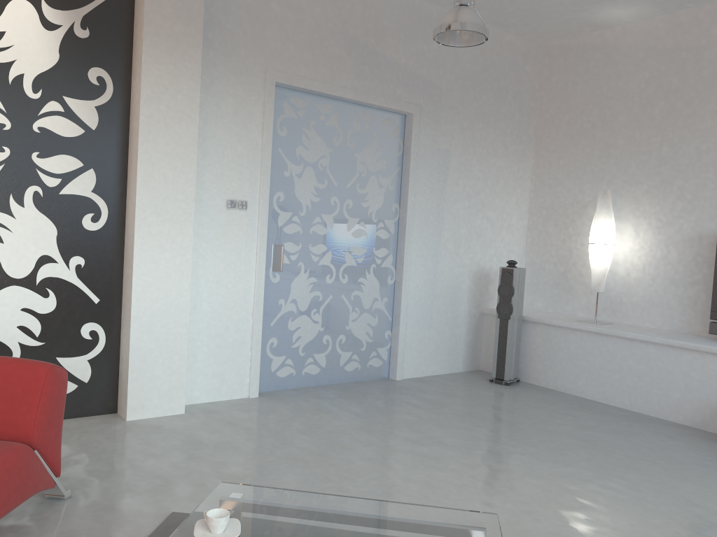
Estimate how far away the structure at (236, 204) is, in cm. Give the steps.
Endpoints: (226, 204), (247, 205)
True size ~ 15.9 cm
Size in the image = sqrt((247 - 226)**2 + (205 - 204)**2) = 21 px
Focal length ~ 620 px
Distance = focal length * true size / size in the image = 620 * 15.9 / 21 = 469.4 cm
